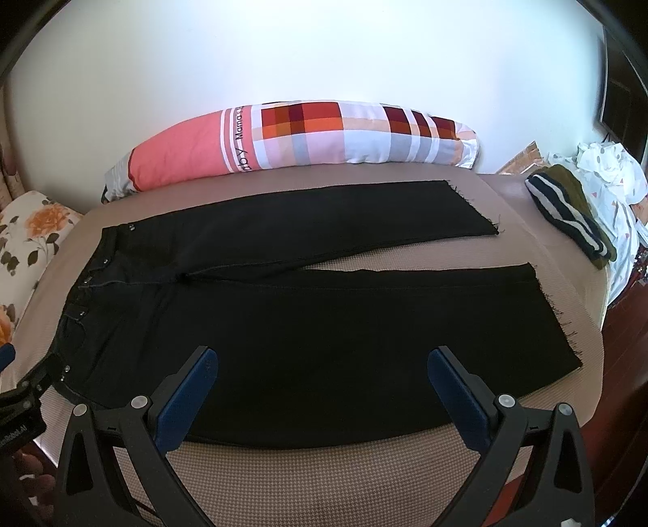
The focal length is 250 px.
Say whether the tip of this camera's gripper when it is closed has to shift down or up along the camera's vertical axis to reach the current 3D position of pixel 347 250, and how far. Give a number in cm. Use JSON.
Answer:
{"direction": "up", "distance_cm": 7.0}

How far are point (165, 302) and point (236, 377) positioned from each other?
145 millimetres

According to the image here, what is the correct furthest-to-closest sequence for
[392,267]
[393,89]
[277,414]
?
1. [393,89]
2. [392,267]
3. [277,414]

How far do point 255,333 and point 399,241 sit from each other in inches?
9.02

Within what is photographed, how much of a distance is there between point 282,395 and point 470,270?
28.1 centimetres

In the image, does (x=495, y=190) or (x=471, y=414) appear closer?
(x=471, y=414)

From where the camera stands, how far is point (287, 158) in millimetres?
502

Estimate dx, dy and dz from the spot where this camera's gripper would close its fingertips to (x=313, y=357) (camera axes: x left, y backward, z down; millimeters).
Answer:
(10, -102, 42)

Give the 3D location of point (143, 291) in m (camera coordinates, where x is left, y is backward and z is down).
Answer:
(0.246, -0.281, 0.021)

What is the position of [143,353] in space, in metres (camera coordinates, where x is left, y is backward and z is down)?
(0.207, -0.226, 0.090)

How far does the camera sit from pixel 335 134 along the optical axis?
1.523 feet

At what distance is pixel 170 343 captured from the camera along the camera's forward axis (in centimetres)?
23.8

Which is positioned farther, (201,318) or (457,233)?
(457,233)

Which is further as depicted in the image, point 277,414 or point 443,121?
point 443,121

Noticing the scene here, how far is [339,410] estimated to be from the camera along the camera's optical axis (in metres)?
0.195

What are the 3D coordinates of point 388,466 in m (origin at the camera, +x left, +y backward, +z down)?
(-0.054, -0.159, 0.158)

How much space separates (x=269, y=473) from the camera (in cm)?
15.7

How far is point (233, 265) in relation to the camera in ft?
1.021

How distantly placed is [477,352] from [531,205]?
1.846 feet

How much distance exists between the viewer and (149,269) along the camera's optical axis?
0.292m

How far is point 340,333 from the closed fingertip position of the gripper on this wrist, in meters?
0.123

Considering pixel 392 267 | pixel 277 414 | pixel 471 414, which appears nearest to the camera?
pixel 471 414

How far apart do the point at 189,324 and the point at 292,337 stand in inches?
4.84

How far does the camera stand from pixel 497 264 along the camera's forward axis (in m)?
0.314

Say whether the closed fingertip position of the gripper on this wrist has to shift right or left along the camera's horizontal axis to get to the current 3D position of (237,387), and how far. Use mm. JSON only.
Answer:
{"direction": "left", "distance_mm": 81}

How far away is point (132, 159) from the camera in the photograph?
0.470m

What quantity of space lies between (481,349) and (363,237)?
21.4 centimetres
